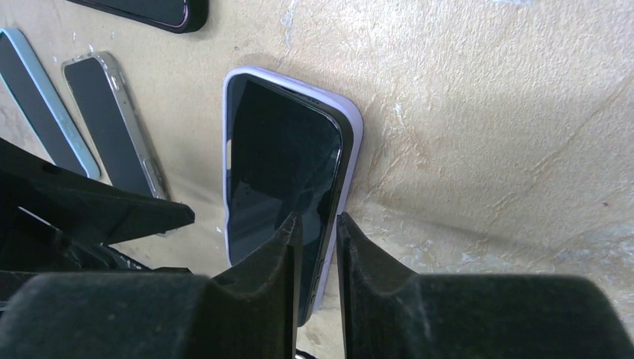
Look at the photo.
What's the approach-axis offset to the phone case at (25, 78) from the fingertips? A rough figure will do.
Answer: approximately 0.18 m
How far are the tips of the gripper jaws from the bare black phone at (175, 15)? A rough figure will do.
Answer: approximately 0.12 m
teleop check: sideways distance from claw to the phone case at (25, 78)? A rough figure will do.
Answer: 0.28 m left
